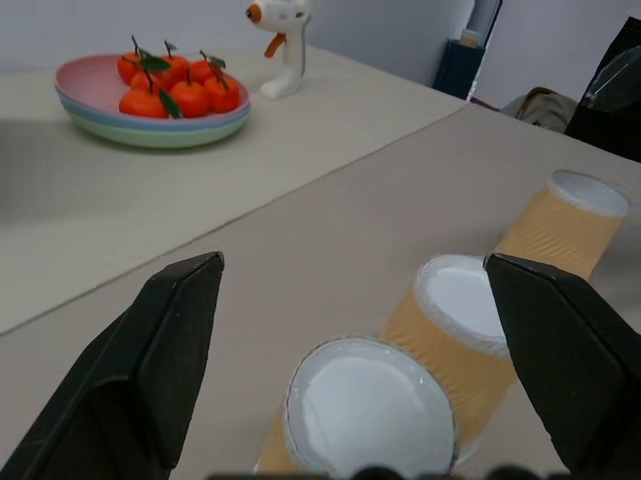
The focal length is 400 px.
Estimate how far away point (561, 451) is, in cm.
7.3
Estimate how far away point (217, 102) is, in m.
0.440
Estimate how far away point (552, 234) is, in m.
0.273
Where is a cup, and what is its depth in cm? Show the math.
Location: (364, 407)
Edges: (281, 407), (451, 407)
Size in the image = 451 - 281 = 170 px
Actual size ~ 5.0 cm
Depth = focal length * actual size / size in the image = 400 * 5.0 / 170 = 11.8 cm
